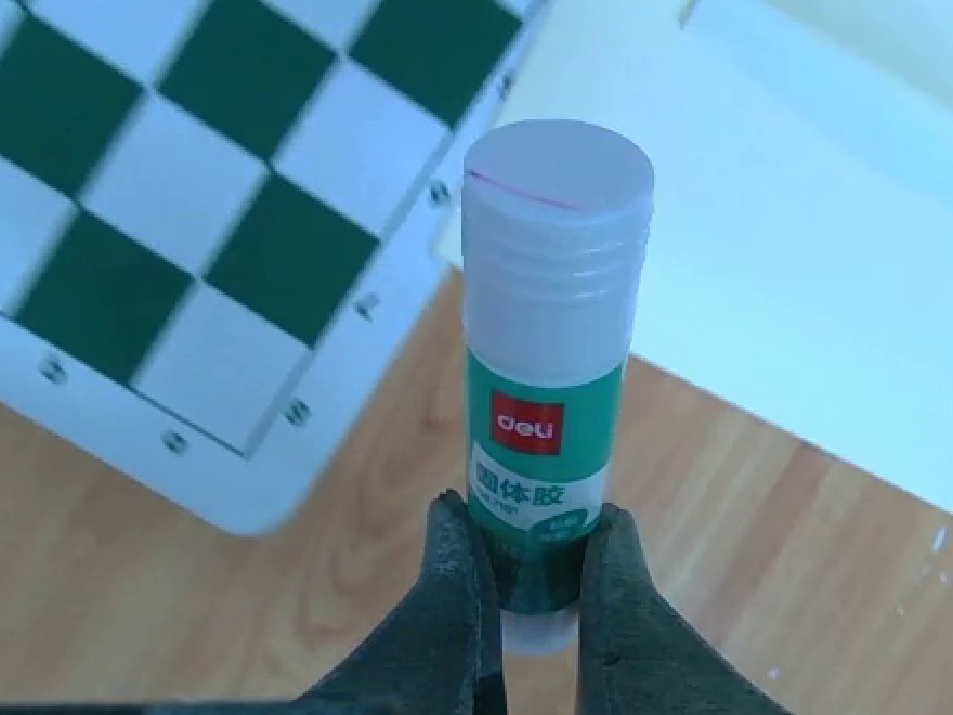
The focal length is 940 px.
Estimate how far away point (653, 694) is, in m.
0.078
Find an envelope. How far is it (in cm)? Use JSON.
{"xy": [854, 46], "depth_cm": 28.0}
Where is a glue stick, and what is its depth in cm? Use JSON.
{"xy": [555, 174], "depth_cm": 9.2}
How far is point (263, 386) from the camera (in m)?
0.269
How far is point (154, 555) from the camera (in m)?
0.272
